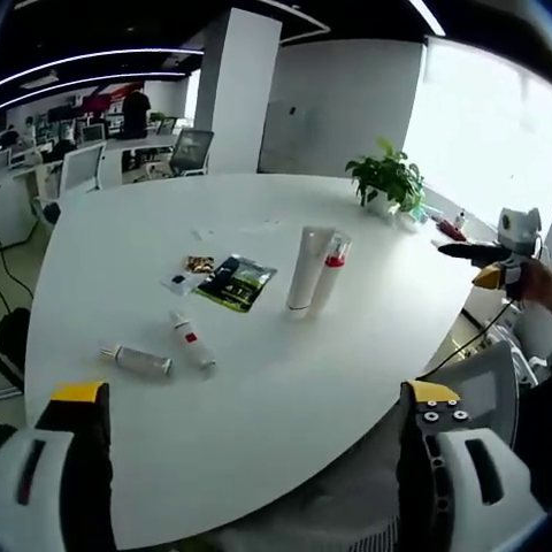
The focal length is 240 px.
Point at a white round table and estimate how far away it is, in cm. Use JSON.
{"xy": [263, 391], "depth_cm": 32.2}
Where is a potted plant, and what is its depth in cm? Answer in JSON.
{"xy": [385, 182], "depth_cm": 92.2}
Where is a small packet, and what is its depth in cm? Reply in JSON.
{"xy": [198, 265], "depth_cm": 53.3}
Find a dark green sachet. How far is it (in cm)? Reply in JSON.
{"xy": [234, 283], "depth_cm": 49.9}
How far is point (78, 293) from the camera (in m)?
0.404
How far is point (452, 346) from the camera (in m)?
1.459
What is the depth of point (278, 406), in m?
0.306
